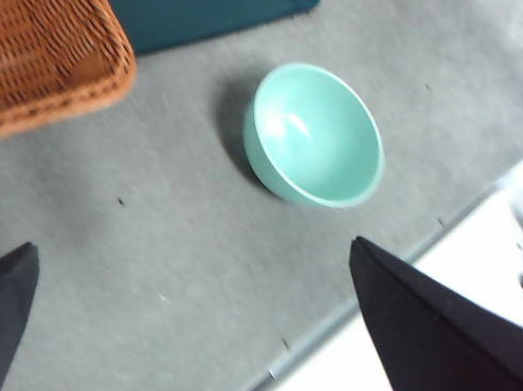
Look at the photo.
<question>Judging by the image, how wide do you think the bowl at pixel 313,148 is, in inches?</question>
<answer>~4.7 inches</answer>
